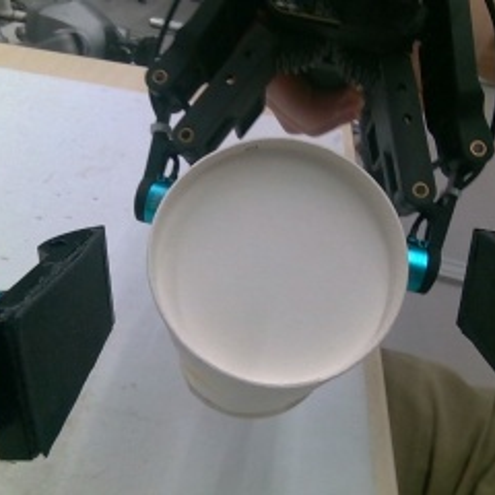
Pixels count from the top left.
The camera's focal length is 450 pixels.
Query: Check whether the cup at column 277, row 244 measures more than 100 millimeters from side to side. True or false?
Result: false
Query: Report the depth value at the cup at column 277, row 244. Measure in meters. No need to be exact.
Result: 0.10 meters from the camera.
